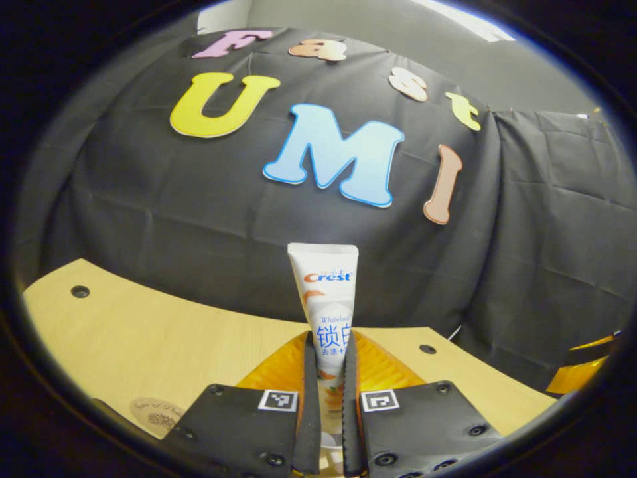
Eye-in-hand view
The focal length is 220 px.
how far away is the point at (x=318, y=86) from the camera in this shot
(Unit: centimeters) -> Around 60.9 centimeters.
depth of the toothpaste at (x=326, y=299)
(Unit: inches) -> 4.1 inches, roughly.
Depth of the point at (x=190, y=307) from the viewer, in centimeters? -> About 44.9 centimeters.
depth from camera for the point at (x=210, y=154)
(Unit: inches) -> That's 21.9 inches.
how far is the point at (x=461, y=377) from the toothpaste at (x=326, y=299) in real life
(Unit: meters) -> Straight line: 0.625 meters.
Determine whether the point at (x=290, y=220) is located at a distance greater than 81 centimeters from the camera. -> no
